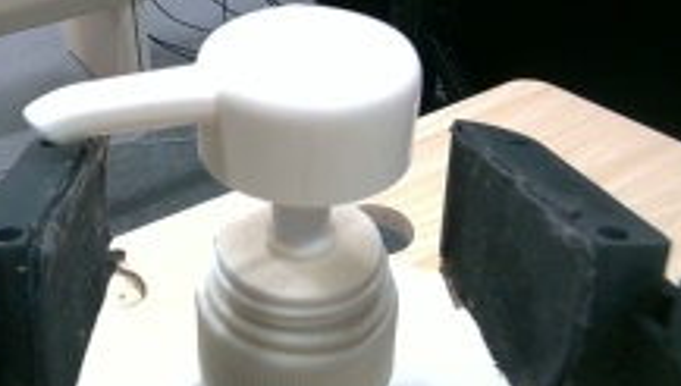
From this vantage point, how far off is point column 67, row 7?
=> Approx. 148.8 cm.
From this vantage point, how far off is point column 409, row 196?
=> Approx. 48.3 cm.
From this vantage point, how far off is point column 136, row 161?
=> Approx. 164.1 cm.
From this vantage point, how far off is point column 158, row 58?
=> Approx. 199.9 cm.
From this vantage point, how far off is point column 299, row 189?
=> Approx. 8.8 cm.
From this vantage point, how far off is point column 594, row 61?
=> Approx. 126.6 cm.
